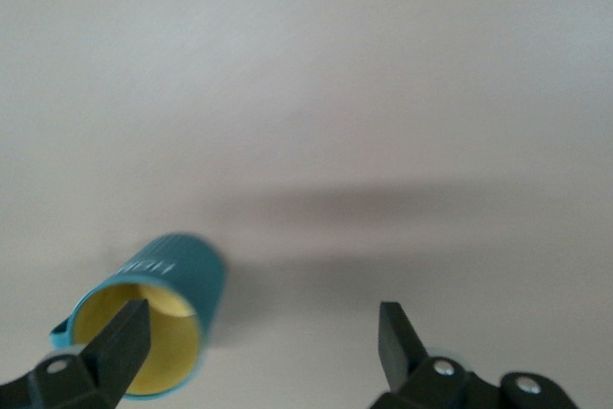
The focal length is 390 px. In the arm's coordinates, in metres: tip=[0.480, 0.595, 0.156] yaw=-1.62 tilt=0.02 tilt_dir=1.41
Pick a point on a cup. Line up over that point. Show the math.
Cup: pixel (176, 272)
Spot straight below the gripper: (284, 218)
Offset right in the picture ≈ -0.071 m
Offset up in the picture ≈ -0.023 m
Picture right, in the arm's axes = (cos(yaw), sin(yaw)) = (cos(-1.62), sin(-1.62)) = (-0.049, -0.999)
Picture up, in the arm's axes = (-sin(yaw), cos(yaw)) = (0.999, -0.049)
Move = offset right × picture right + offset up × picture up = -0.071 × (-0.049, -0.999) + (-0.023) × (0.999, -0.049) = (-0.019, 0.072) m
Goal = tip + move = (0.480, 0.595) + (-0.019, 0.072) = (0.461, 0.667) m
Length of the move = √((-0.019)² + 0.072²) = 0.074 m
Lined up before the move (within 0.02 m)? 0.074 ≥ 0.02, so no
